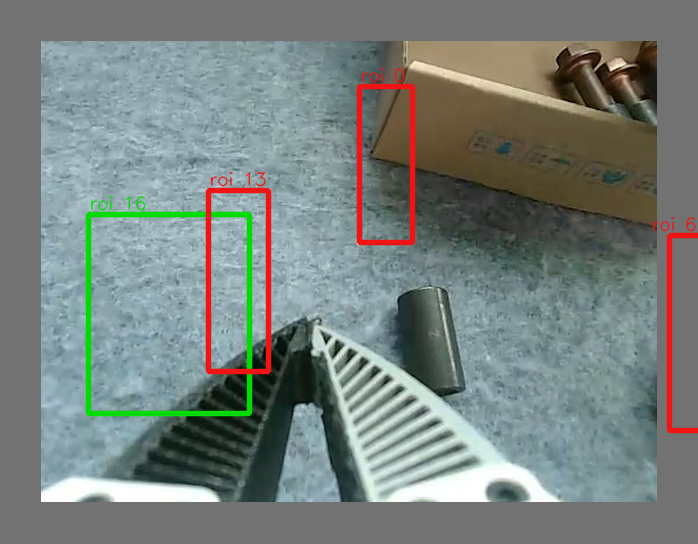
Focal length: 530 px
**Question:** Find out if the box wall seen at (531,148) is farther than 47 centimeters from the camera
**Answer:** no

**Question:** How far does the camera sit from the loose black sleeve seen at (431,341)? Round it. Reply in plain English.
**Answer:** About 17 centimeters.

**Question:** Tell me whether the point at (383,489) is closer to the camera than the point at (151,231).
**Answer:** yes

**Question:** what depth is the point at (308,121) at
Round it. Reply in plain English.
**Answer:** Around 22 centimeters.

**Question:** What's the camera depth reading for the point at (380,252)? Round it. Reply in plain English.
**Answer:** The camera is 20 centimeters from the point at (380,252).

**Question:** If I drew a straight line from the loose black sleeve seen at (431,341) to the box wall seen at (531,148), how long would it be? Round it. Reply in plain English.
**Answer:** Roughly 8 centimeters in a straight line.

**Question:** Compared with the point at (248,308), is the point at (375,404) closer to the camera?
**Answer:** yes

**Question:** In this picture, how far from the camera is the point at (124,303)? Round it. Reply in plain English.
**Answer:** Roughly 18 centimeters.

